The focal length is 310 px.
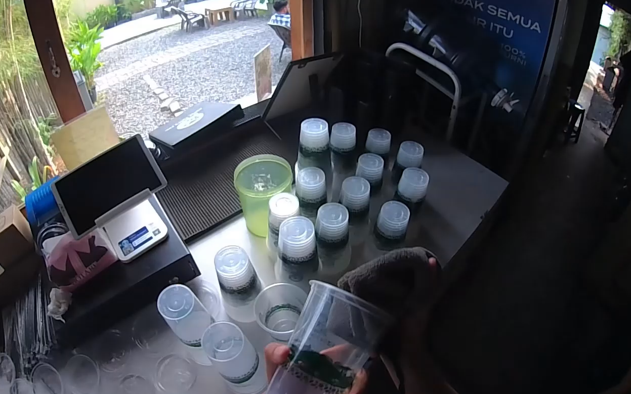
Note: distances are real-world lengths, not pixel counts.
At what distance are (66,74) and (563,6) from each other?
4.993 feet

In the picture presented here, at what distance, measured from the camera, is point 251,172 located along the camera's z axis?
69.6 centimetres

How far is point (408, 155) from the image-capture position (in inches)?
27.07

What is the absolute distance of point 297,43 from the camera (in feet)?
3.149

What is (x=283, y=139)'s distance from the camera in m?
0.961

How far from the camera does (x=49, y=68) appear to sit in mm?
500

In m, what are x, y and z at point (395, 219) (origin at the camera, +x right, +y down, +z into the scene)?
(0.153, 0.043, 0.580)

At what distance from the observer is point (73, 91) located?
58.1cm

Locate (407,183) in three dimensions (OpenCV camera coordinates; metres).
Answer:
(0.187, -0.026, 0.615)

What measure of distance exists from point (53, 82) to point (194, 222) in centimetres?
53.8

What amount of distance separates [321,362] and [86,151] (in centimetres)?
68.8

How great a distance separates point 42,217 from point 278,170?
1.899 feet

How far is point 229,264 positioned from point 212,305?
0.559 ft

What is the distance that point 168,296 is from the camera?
39.1cm

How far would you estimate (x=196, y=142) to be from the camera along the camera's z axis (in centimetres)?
104.0

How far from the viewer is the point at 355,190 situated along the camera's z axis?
62.3cm

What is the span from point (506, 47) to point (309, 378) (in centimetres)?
122.0

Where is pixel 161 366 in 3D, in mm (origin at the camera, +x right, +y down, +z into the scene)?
(-281, 317, 462)
